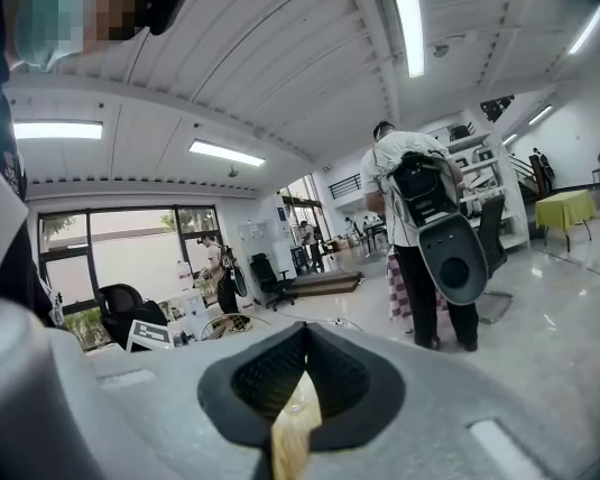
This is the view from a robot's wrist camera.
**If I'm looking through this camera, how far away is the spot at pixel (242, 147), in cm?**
Relative to the camera, the spot at pixel (242, 147) sits at a depth of 271.7 cm.

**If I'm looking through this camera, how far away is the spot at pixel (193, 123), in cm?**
Relative to the camera, the spot at pixel (193, 123) sits at a depth of 181.8 cm.

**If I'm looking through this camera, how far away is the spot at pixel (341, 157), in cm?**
Relative to the camera, the spot at pixel (341, 157) sits at a depth of 355.8 cm.

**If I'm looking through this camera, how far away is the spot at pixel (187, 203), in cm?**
Relative to the camera, the spot at pixel (187, 203) sits at a depth of 340.5 cm.

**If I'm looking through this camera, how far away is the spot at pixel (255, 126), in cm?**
Relative to the camera, the spot at pixel (255, 126) sits at a depth of 230.0 cm.

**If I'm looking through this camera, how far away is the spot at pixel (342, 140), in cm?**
Relative to the camera, the spot at pixel (342, 140) sits at a depth of 338.5 cm.

